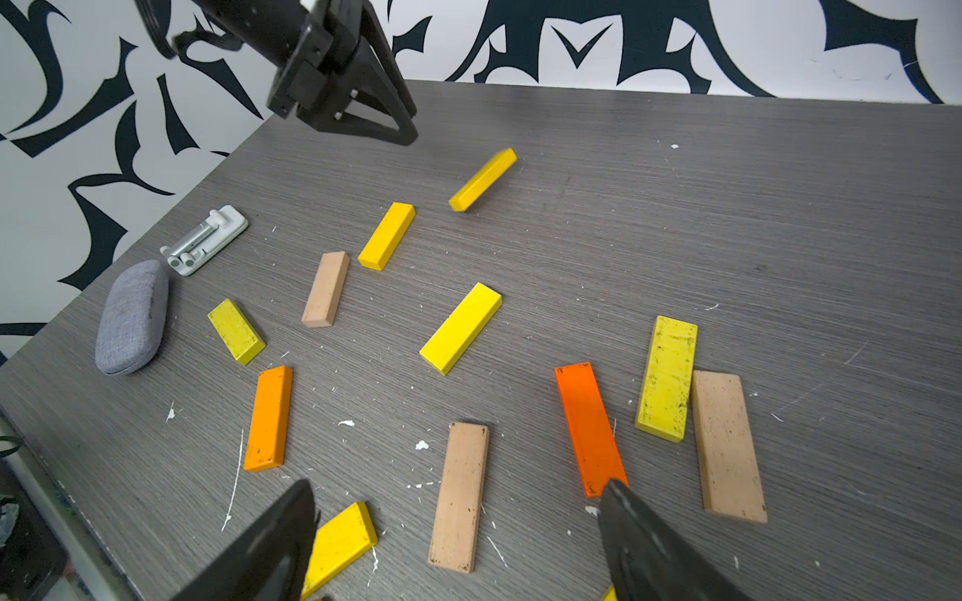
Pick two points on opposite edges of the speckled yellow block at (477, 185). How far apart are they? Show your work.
Real span: about 10.4 cm
Endpoints: (453, 209), (513, 150)
Span in pixels = sqrt((513 - 453)^2 + (209 - 150)^2) = 84 px
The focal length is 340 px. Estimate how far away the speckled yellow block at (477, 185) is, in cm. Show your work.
Distance = focal length * real span / span in pixels = 340 * 10.4 / 84 = 42.1 cm
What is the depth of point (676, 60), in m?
0.456
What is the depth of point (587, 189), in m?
0.392
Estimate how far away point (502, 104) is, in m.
0.531
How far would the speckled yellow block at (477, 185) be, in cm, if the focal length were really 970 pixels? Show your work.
Distance = focal length * real span / span in pixels = 970 * 10.4 / 84 = 120.1 cm
